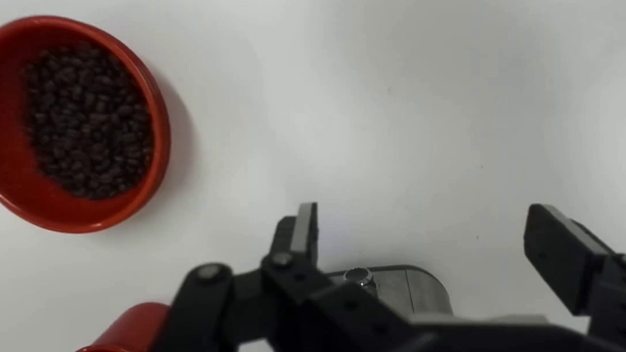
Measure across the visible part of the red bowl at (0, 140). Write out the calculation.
Real span ≈ 16.7 cm
Edge pixels: (71, 19), (71, 233)
Span in pixels = 233 − 19 = 214 px
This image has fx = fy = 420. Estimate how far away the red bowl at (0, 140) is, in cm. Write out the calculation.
Distance from the camera = focal length × real span / span in pixels = 420 × 16.7 / 214 = 32.8 cm
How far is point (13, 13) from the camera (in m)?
0.38
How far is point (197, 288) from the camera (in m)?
0.10
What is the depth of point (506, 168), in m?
0.37
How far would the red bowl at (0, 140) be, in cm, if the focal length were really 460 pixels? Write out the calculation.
Distance from the camera = focal length × real span / span in pixels = 460 × 16.7 / 214 = 35.9 cm
